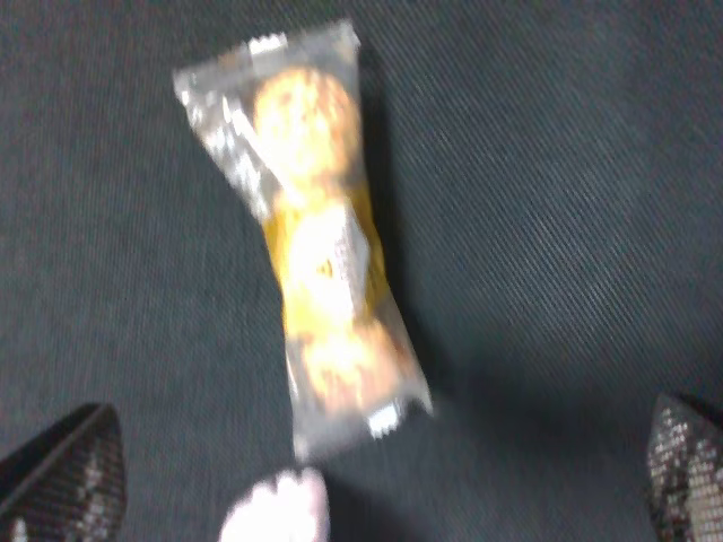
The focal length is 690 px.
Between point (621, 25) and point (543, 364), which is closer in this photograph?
point (621, 25)

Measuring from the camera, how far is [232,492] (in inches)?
10.97

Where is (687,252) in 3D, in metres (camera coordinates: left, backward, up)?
(-0.118, -0.252, 0.007)

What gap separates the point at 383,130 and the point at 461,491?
0.15 metres

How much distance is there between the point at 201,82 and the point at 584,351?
168mm

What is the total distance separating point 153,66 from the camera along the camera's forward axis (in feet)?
0.76

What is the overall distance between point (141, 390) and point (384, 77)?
148mm

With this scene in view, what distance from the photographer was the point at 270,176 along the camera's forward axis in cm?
20.9

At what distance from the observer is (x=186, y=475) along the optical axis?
0.28 m

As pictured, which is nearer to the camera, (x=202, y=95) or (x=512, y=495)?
(x=202, y=95)

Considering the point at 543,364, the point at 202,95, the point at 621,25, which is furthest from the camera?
the point at 543,364

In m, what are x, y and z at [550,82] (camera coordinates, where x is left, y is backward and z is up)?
(-0.063, -0.234, 0.064)

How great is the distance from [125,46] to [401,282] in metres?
0.12

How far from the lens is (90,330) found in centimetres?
25.8

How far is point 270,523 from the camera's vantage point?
24.4cm

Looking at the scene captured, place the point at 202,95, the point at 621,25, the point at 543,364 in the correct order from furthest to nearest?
the point at 543,364 > the point at 621,25 > the point at 202,95

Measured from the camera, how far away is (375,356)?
9.14 inches

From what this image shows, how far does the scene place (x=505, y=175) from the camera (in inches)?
9.58

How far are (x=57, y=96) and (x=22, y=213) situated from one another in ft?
0.14

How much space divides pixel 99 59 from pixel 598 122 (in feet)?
0.56

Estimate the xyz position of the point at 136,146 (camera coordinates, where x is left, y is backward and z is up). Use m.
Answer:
(0.078, -0.239, 0.043)

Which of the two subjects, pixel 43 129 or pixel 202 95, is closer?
pixel 202 95

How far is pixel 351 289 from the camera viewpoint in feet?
0.72
